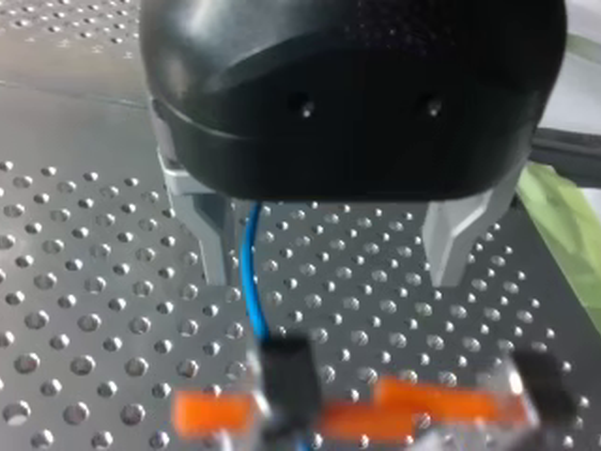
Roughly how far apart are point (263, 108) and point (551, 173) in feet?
1.271

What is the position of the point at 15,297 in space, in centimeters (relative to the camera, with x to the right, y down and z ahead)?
(-11.8, 3.0, 23.4)

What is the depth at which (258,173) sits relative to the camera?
0.288 feet

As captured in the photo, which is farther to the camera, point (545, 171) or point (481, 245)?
point (545, 171)

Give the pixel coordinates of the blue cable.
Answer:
[250,282]

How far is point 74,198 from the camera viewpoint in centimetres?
27.9

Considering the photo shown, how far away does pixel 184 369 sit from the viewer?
232mm

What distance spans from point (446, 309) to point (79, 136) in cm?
21.7

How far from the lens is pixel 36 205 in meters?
0.269

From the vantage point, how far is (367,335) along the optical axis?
0.883 ft

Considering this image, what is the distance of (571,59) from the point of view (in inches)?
24.13

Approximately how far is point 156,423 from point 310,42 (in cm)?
17.8

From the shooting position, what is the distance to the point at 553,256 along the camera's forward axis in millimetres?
352

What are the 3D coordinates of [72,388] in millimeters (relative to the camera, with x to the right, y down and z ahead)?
(-86, 61, 212)

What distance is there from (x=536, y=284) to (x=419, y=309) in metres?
0.082

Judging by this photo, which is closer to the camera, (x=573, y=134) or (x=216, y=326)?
(x=216, y=326)

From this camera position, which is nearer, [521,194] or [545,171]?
[521,194]

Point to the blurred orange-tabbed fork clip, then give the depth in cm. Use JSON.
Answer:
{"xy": [355, 414], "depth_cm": 5.4}

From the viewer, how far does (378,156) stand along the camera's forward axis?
3.36 inches
